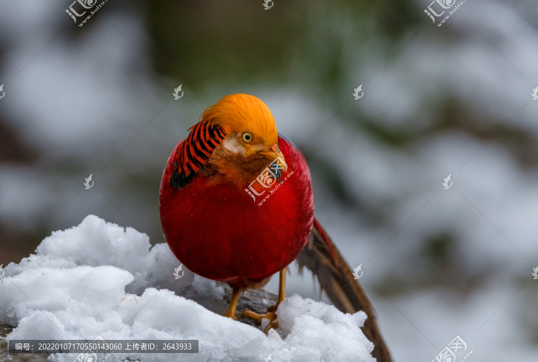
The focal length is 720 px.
Is distance camera to the bird smaller than 16 inches? Write 1 for yes and 0 for no.
Answer:
0
Is distance camera to the surface at x=185, y=89 smaller than 22 inches? Write 1 for yes and 0 for no.
Answer:
0
Is distance camera to the surface at x=94, y=284 smaller than 60 inches? Write 1 for yes and 0 for no.
Answer:
1
Is distance camera to the surface at x=233, y=269 smaller than 10 inches? Write 1 for yes and 0 for no.
Answer:
0
Is distance camera to the surface at x=207, y=77 smaller than 17 inches? Write 1 for yes and 0 for no.
Answer:
0
Estimate the true distance between the bird at x=227, y=201 and the surface at x=185, y=89. Reply in plain English.
Answer:
Around 14 inches.
